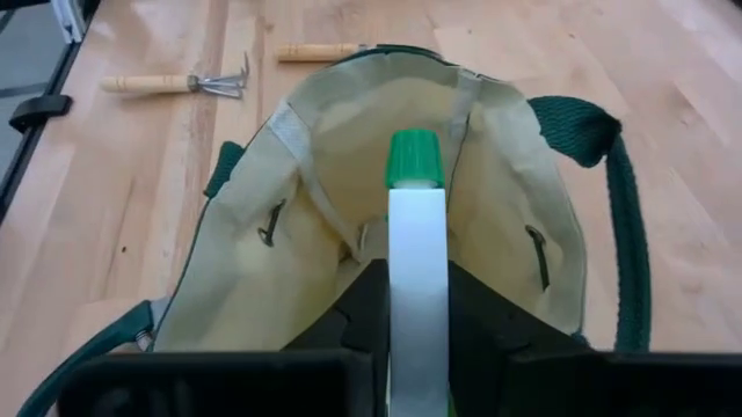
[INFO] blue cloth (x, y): Not in view.
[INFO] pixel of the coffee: Not in view.
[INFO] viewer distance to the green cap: 96 mm.
